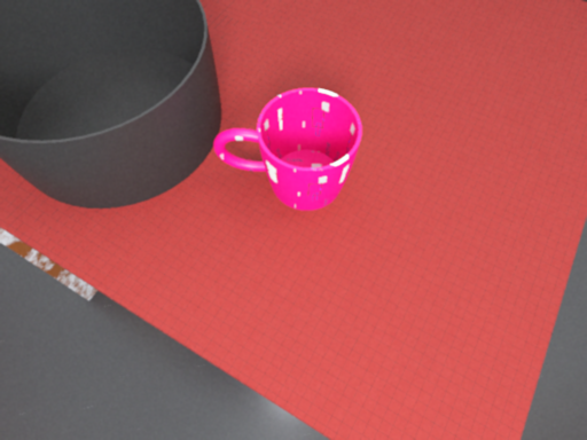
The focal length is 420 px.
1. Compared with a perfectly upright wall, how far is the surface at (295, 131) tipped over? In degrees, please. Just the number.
7
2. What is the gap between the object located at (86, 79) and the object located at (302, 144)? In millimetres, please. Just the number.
21
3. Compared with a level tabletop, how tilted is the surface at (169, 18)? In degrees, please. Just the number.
88
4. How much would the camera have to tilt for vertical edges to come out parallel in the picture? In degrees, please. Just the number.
63
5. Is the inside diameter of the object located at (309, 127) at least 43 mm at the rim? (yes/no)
yes
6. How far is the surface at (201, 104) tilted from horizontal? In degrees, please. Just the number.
89
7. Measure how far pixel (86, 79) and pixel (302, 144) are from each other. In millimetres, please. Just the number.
257
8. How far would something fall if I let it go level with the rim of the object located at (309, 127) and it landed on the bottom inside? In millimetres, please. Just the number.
74
